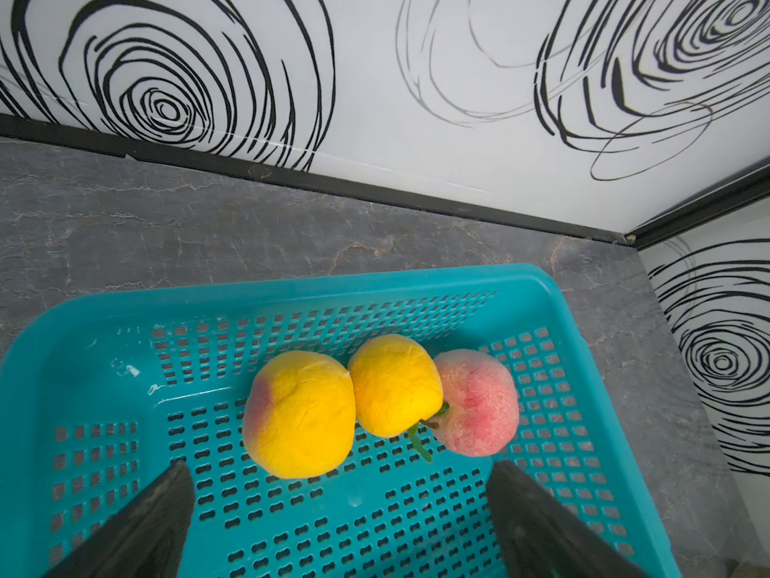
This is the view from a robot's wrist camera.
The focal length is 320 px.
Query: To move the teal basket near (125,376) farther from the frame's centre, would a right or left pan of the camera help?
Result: Right
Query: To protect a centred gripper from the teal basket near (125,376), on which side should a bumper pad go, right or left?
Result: Left
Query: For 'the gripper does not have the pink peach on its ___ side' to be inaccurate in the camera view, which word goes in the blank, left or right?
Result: Right
